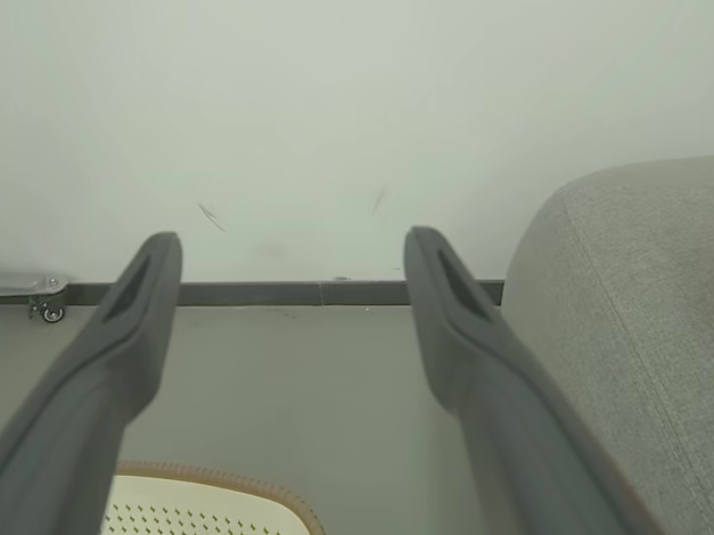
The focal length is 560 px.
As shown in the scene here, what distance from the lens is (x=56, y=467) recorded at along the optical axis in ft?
0.213

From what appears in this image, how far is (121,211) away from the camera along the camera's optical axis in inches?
34.88

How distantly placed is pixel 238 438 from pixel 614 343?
0.520m

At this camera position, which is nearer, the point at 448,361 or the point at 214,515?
the point at 448,361

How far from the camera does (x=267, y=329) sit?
0.923 meters

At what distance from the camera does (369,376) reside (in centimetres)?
83.3

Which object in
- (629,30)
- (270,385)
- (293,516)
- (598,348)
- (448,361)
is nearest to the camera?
(448,361)

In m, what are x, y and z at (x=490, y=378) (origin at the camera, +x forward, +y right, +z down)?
(0.083, 0.018, 0.016)

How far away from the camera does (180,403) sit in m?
0.797

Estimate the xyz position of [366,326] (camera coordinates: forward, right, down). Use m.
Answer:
(0.922, 0.012, 0.094)

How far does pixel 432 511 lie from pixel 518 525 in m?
0.640

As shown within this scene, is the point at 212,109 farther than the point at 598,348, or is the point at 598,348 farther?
the point at 212,109

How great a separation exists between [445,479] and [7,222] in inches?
32.72

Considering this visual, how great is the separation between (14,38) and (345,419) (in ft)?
2.370

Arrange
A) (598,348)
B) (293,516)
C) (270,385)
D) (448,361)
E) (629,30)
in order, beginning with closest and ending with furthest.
(448,361), (598,348), (293,516), (629,30), (270,385)

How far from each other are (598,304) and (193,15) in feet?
1.976

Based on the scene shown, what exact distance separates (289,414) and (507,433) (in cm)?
73.2

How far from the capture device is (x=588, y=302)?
0.418m

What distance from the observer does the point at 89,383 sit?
0.250 feet

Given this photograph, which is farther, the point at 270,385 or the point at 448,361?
the point at 270,385

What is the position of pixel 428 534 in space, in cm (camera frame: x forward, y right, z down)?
(63.3, 7.7, 29.5)

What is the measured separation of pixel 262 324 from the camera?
3.063ft

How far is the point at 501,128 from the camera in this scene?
0.771 metres
